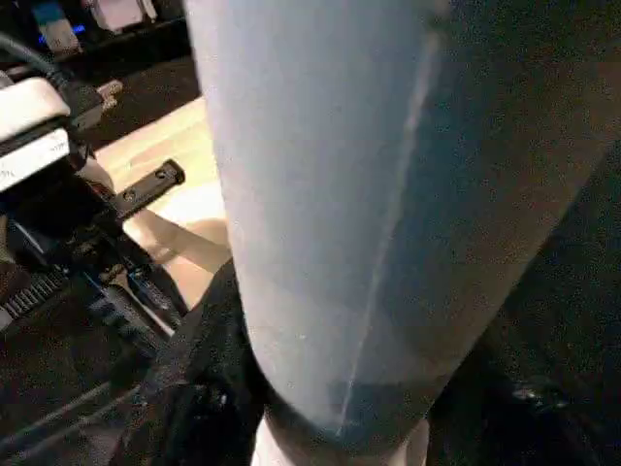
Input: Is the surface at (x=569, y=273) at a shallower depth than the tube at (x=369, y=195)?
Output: no
